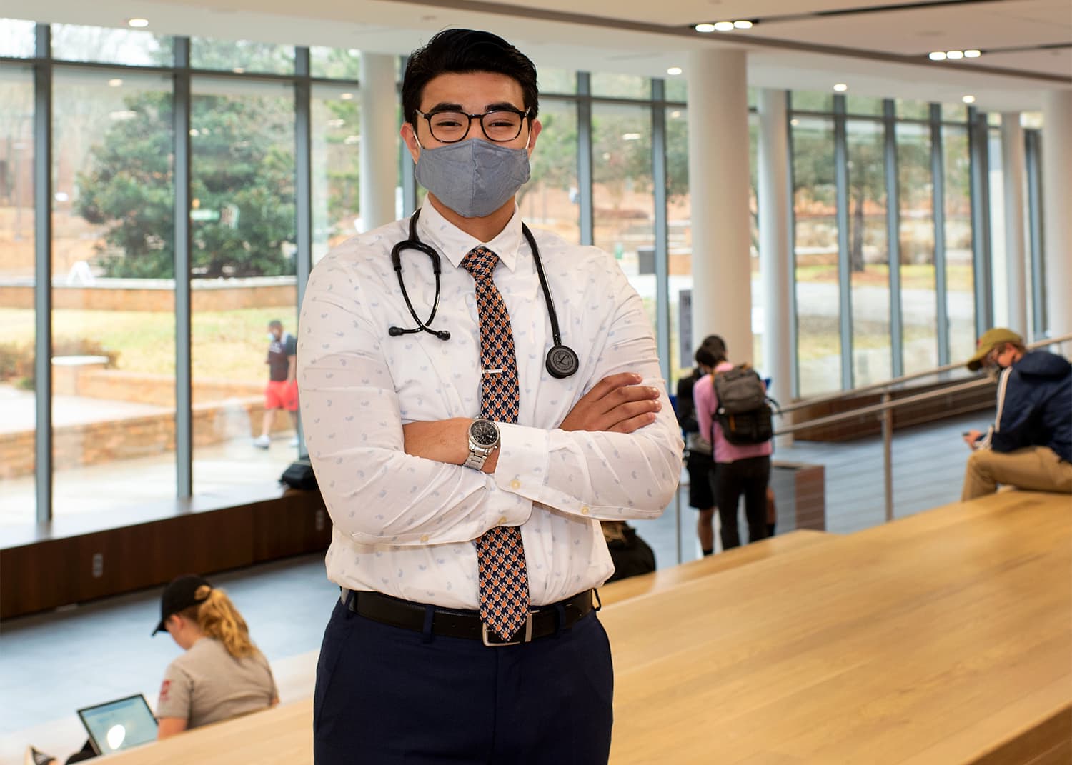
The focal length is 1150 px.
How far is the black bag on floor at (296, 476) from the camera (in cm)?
1022.7
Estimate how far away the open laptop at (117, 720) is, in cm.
446.1
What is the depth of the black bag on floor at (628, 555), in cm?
598.0
